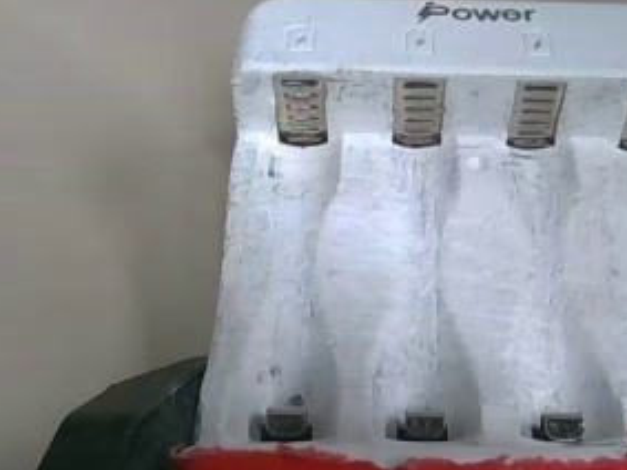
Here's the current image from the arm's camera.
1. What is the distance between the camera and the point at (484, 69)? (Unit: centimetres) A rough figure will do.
11
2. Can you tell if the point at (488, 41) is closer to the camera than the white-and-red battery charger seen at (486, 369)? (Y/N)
N.
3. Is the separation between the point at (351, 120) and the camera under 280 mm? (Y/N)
Y.
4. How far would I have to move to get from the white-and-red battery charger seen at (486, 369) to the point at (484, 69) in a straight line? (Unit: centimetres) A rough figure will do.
4
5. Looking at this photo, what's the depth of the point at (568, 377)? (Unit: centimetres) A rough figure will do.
9
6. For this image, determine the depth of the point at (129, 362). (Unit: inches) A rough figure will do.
5
